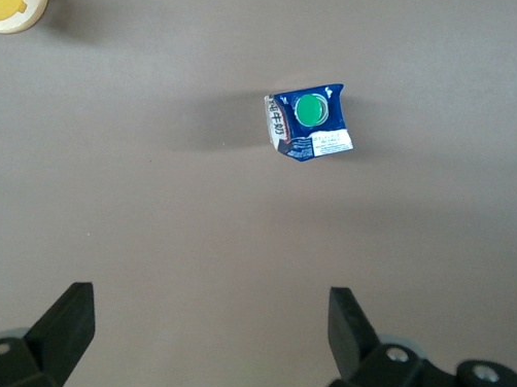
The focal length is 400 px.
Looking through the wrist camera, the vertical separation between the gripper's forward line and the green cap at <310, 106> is 9.2 cm up.
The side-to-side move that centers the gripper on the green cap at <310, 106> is 8.2 cm right.
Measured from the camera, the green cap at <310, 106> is 39.2 cm away.
